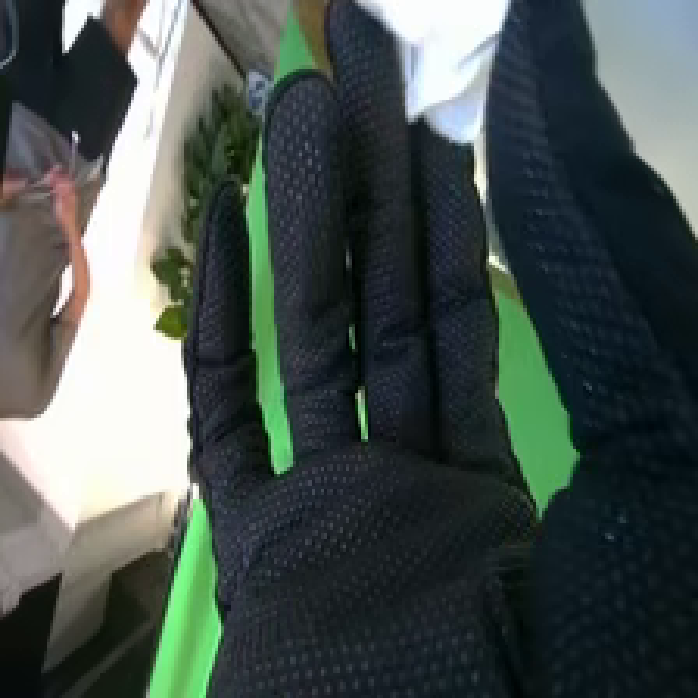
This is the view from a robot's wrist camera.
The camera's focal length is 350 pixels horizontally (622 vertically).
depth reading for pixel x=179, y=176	3.03 m
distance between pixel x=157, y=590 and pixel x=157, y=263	1.92 m
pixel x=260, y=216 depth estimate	0.88 m
